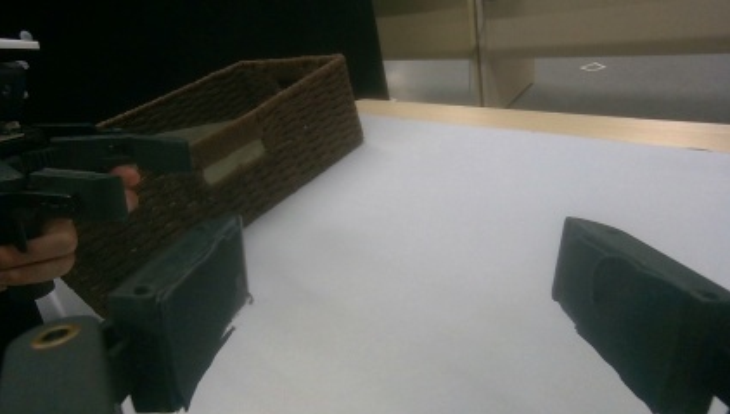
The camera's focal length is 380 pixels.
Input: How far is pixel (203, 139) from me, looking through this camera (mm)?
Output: 373 millimetres from the camera.
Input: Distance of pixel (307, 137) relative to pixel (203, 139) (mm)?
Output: About 133 millimetres apart.
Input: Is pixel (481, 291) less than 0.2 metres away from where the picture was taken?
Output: No
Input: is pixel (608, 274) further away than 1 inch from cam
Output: Yes
